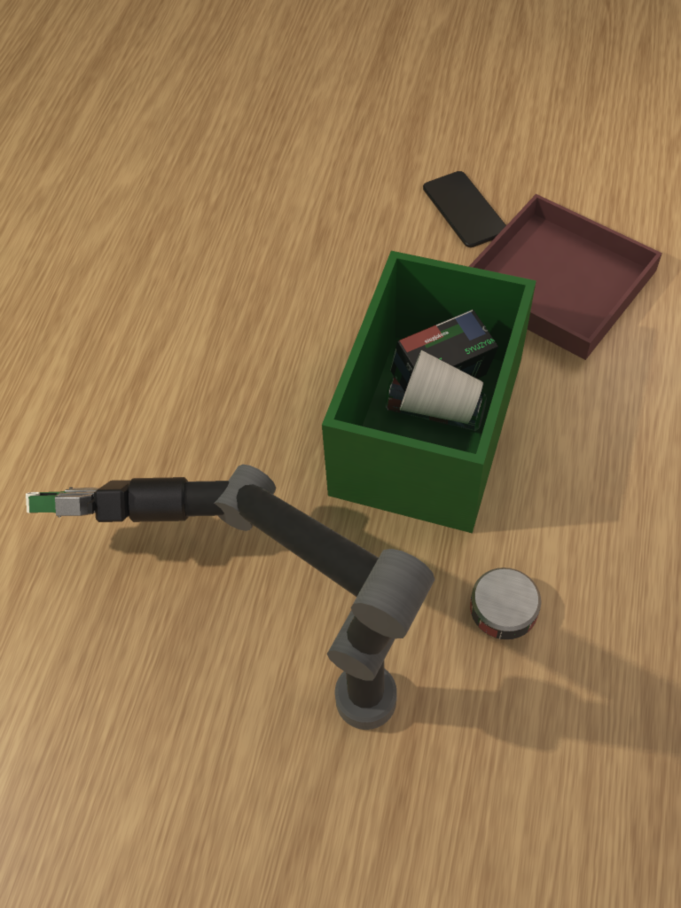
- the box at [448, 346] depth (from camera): 1.33 m.
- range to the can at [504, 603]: 1.23 m.
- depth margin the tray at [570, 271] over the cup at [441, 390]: 0.32 m.
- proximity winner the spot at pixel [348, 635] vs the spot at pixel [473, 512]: The spot at pixel [348, 635].
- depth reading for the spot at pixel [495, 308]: 1.38 m.
